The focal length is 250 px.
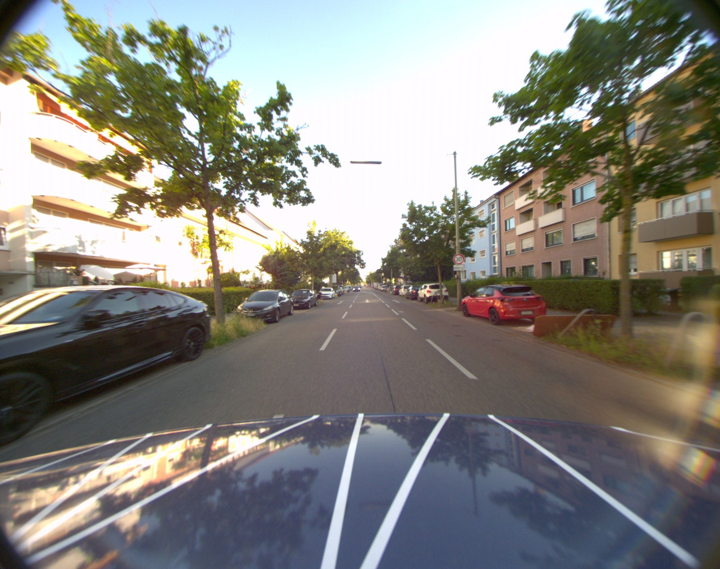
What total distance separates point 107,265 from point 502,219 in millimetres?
36310

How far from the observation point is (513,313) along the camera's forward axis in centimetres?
851

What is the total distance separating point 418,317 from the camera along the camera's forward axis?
1235 cm

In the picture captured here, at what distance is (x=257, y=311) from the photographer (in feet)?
36.0

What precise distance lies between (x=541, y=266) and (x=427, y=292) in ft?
41.1

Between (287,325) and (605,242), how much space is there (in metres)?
21.5

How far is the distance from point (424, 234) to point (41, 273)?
20.8 m

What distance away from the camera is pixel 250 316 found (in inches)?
400

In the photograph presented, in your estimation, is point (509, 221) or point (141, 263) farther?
point (509, 221)

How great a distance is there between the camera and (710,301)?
6.66 m

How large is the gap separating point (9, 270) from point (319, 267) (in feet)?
55.2

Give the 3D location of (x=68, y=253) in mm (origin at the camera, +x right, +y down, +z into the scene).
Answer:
(-14593, -1667, 12609)

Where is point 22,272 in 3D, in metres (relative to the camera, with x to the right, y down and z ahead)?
(-15.92, -0.70, 11.89)

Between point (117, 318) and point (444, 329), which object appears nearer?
point (117, 318)

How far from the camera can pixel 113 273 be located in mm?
16640

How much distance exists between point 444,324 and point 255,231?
3687cm

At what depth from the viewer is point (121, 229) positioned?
17.2 metres

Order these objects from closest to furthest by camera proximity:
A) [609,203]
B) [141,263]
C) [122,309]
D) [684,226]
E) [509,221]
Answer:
[122,309] < [609,203] < [684,226] < [141,263] < [509,221]

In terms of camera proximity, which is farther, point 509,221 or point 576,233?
point 509,221

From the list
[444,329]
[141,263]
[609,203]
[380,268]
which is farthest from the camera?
[380,268]

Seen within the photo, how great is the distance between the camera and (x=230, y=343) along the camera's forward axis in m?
7.72

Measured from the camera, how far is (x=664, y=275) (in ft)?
43.1

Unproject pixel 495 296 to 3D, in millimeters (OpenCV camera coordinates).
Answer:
(4913, 339, 9233)
